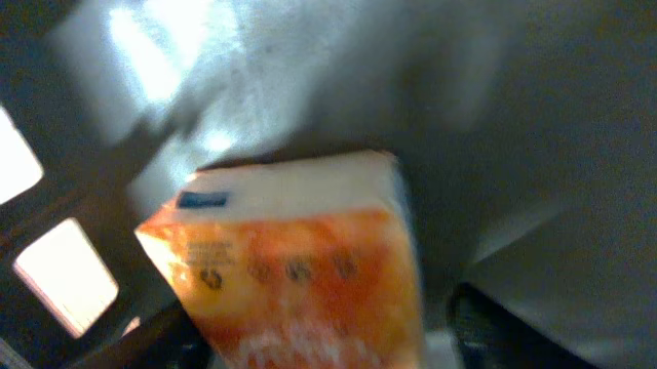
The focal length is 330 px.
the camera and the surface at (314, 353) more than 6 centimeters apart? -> yes
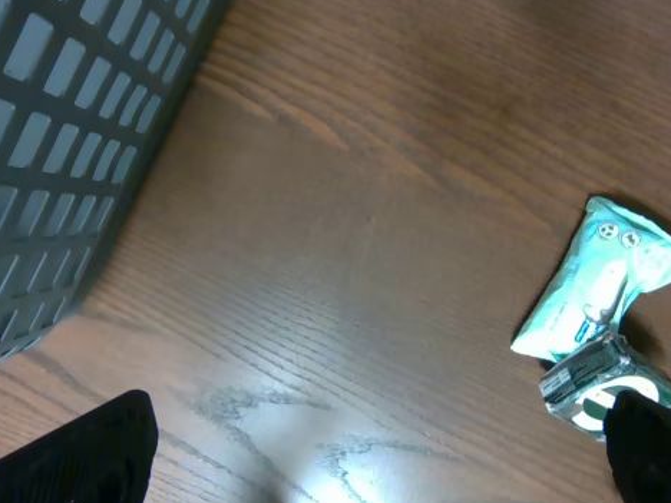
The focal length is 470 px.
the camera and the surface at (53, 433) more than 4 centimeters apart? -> yes
